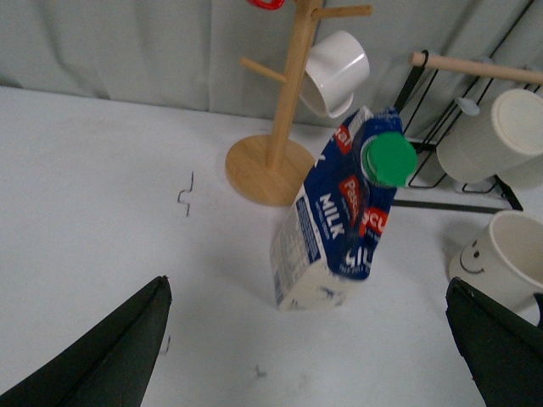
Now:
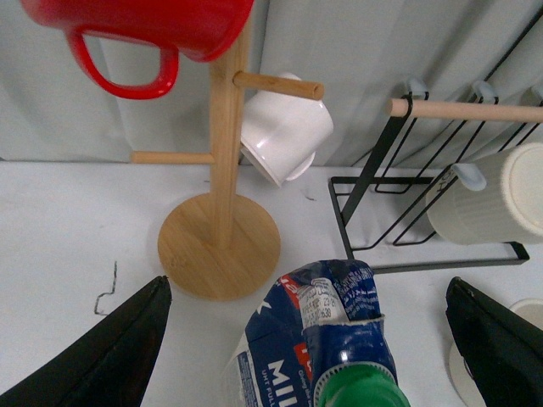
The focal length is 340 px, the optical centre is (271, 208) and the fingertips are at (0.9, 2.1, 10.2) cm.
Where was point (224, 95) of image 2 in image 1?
[304, 23]
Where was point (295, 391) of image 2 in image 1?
[338, 210]
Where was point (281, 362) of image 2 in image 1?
[329, 194]
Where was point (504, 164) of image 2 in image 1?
[494, 101]
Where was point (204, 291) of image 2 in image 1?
[260, 195]
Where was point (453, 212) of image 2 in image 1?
[457, 147]
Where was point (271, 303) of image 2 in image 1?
[326, 155]
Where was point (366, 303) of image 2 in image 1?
[389, 119]
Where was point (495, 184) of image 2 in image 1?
[487, 115]
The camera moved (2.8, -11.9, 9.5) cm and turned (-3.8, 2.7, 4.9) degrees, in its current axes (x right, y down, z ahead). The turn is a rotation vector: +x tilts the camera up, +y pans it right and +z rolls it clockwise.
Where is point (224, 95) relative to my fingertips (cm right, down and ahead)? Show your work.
Same point in image 1: (304, 23)
Lens distortion: small
Corrected for the turn = (304, 23) rotated by (3.8, -2.7, -4.9) degrees = (271, -8)
Parallax in y = -8 - 95 = -103 px
Pixels from centre = -8 - 208 = -216 px
Depth = (focal length * move down - pixels from centre * move ahead) / parallax = (340 * (-11.9) - (-216) * 9.5) / (-103) = (-4046 - (-2052)) / (-103) = -1994 / (-103) = 19.4 cm
Right of the camera = (x - centre x) * depth / focal length = (224 - 271) * 19.4 / 340 = -2.7 cm
Down from the camera = (y - centre y) * depth / focal length = (95 - 208) * 19.4 / 340 = -6.4 cm
From the fingertips = (right, down, depth) - fingertips = (-2.7, -6.4, 19.4) - (0.9, 2.1, 10.2) = (-3.6, -8.5, 9.2) cm
Between the fingers? no
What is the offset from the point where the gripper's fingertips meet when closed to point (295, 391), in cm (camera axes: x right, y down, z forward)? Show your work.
Same point in image 1: (338, 210)
Lens distortion: small
Corrected for the turn = (338, 210) rotated by (3.8, -2.7, -4.9) degrees = (321, 183)
Parallax in y = 183 - 391 = -208 px
Pixels from centre = 183 - 208 = -25 px
Depth = (focal length * move down - pixels from centre * move ahead) / parallax = (340 * (-11.9) - (-25) * 9.5) / (-208) = (-4046 - (-237.5)) / (-208) = -3808.5 / (-208) = 18.3 cm
Right of the camera = (x - centre x) * depth / focal length = (295 - 271) * 18.3 / 340 = 1.3 cm
Down from the camera = (y - centre y) * depth / focal length = (391 - 208) * 18.3 / 340 = 9.8 cm
From the fingertips = (right, down, depth) - fingertips = (1.3, 9.8, 18.3) - (0.9, 2.1, 10.2) = (0.4, 7.7, 8.1) cm
Between the fingers? no
